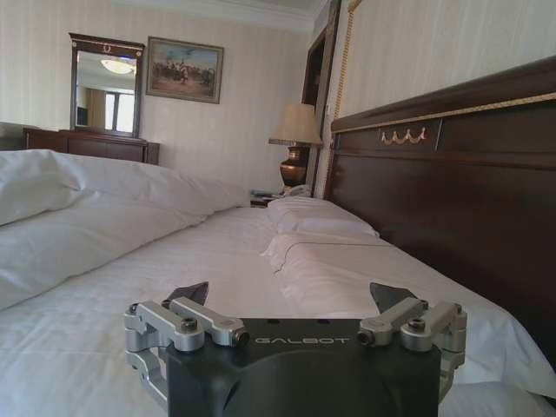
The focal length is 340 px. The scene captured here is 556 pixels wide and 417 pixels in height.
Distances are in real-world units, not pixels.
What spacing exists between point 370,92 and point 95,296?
1.631 m

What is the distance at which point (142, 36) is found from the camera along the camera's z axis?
3.610 m

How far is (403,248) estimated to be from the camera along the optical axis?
4.136ft

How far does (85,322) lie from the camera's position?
636 millimetres

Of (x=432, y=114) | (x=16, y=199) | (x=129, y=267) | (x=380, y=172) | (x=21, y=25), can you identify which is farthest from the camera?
(x=21, y=25)

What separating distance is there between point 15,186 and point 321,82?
8.483 feet

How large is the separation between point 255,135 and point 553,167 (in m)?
3.415

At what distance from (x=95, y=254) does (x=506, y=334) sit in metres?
0.929

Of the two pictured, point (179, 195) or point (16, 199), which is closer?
point (16, 199)

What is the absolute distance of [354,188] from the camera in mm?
1808

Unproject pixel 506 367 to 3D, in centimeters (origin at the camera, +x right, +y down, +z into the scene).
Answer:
(40.6, 27.3, 58.7)

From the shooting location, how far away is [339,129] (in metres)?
2.073

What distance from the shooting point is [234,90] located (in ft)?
12.483

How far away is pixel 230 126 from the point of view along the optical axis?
12.698 feet

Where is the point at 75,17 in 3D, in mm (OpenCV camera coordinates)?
(-2067, -2015, 3509)

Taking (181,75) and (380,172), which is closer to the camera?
(380,172)

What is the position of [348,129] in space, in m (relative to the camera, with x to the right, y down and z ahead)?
(0.423, -0.464, 1.920)

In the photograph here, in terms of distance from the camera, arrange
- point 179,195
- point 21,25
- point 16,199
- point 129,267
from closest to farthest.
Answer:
1. point 16,199
2. point 129,267
3. point 179,195
4. point 21,25

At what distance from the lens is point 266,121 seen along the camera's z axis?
3.899 meters

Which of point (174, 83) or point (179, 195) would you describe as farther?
point (174, 83)

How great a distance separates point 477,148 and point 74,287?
1072 mm

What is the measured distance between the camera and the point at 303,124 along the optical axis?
8.418ft

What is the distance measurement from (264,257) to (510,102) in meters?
0.812
